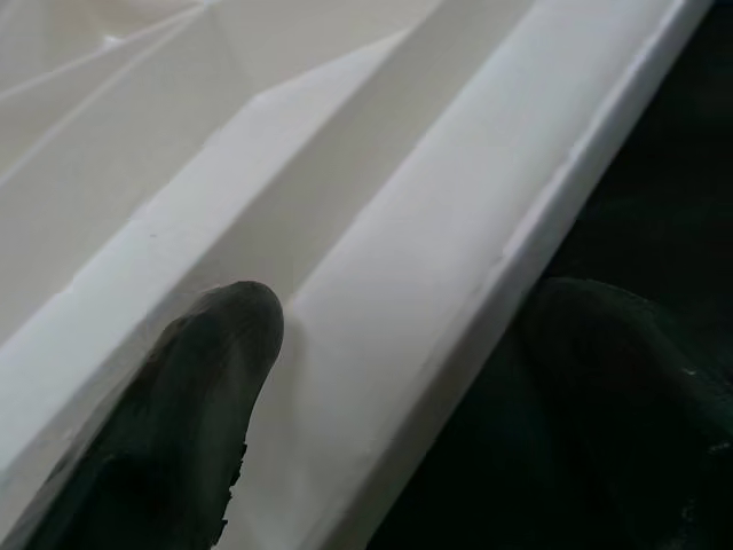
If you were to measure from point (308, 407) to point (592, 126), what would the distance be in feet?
0.29

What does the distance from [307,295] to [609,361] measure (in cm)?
7.5

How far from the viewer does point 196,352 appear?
68 mm

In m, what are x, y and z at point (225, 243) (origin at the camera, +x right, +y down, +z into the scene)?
(-0.037, -0.008, 0.117)

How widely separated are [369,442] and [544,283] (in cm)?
4.6

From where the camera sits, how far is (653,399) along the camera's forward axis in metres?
0.06

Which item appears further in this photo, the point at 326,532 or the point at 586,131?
the point at 586,131

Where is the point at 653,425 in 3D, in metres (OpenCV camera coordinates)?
(0.038, 0.020, 0.063)

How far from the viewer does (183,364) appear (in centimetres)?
6.5

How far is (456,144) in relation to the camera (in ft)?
0.45

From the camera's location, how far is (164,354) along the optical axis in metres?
0.06

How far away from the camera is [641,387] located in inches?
2.60

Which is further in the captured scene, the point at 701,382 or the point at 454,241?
the point at 454,241

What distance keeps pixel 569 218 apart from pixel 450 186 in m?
0.03

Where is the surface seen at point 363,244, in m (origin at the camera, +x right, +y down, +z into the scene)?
(-0.002, -0.008, 0.129)

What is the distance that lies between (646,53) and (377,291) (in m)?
0.09

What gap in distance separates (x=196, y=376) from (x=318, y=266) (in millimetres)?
66

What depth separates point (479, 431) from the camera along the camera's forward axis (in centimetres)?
9.6

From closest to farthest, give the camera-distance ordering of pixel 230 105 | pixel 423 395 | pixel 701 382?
pixel 701 382 < pixel 423 395 < pixel 230 105

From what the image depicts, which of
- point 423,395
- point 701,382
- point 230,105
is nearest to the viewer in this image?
point 701,382

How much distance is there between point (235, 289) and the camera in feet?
0.30

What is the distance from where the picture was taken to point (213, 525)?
0.07 m

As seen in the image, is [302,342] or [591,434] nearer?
[591,434]
